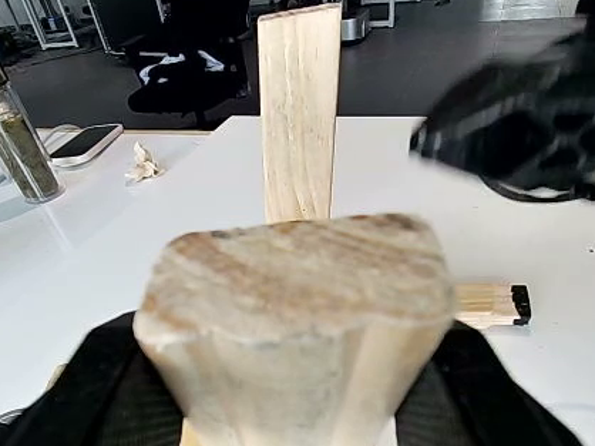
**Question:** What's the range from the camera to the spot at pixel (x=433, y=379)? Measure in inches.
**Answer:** 2.6 inches or so.

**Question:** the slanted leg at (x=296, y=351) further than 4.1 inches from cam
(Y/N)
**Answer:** N

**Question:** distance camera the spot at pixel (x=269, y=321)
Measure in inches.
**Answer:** Around 2.4 inches.

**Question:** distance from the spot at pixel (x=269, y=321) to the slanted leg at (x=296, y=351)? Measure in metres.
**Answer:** Roughly 0.006 metres in a straight line.

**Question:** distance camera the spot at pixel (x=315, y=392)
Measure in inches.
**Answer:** Roughly 2.6 inches from the viewpoint.

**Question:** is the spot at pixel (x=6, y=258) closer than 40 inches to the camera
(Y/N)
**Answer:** Y

